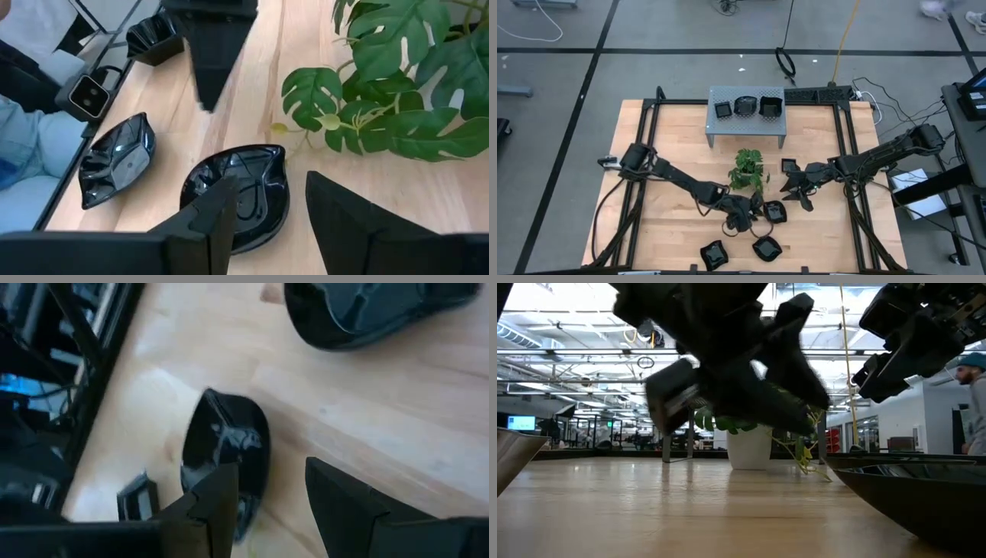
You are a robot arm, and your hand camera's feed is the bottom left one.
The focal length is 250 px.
[request] Forward gap along the gripper's pointing direction between gripper tips and the wavy plate near 225,448? Tell me briefly.
[reply] 0.046 meters more.
[request] Would you need to slide right to line up with the wavy plate near 225,448?
[reply] No
